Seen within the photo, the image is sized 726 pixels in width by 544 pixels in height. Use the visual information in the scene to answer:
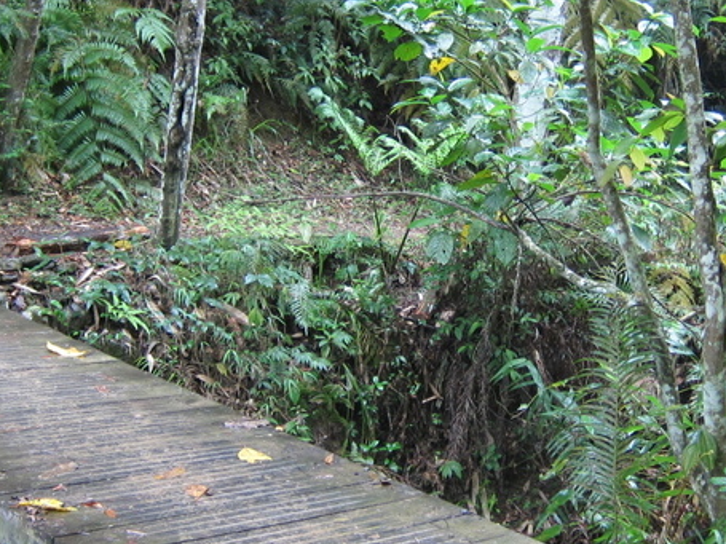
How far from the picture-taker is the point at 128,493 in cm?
365

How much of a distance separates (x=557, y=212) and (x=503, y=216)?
0.69 meters

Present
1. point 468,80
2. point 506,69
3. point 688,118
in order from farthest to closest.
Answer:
point 506,69, point 468,80, point 688,118

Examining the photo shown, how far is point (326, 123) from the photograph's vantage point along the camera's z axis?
387 inches

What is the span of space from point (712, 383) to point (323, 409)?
2856 millimetres

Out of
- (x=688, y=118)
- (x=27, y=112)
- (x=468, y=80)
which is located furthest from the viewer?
(x=27, y=112)

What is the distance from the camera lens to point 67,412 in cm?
448

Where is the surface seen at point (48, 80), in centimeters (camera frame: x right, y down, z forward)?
(-222, -137, 799)

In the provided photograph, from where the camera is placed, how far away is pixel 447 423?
5.87 metres

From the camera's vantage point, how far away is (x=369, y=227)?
8.07 metres

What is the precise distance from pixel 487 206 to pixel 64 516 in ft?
7.38

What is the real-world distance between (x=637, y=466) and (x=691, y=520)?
0.34 meters

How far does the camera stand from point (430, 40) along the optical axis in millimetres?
4955

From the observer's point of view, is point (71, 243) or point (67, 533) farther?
point (71, 243)

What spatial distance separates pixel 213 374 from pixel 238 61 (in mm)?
4332

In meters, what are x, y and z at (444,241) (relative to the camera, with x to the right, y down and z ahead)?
(0.42, -0.16, 5.53)

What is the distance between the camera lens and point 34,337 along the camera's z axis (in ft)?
18.2

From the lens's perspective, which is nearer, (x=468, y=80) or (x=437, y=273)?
(x=468, y=80)

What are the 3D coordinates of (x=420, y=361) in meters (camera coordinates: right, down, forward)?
(0.33, 0.50, 6.03)

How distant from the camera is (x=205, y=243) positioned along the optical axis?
21.4 feet

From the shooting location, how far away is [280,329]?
6.27 meters

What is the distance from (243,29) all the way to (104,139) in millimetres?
1943

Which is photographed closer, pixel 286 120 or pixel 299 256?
pixel 299 256
